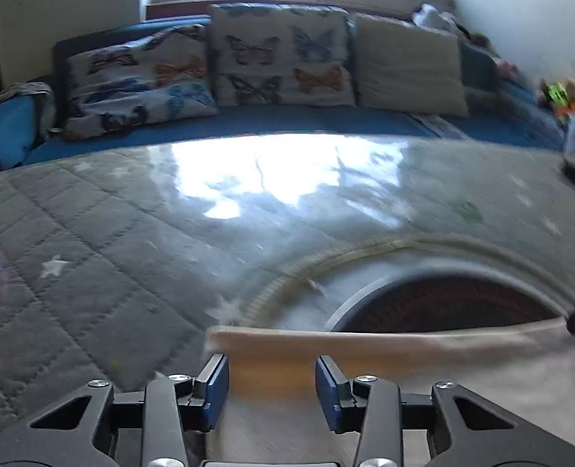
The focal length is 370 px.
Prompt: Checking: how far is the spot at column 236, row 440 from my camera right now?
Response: 0.132m

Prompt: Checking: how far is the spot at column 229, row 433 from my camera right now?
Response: 0.134m

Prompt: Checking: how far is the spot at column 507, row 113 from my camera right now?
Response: 1.646m

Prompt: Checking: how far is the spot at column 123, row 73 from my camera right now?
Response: 1.264m

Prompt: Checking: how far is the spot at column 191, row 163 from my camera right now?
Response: 0.334m

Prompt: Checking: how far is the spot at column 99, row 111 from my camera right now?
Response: 1.183m

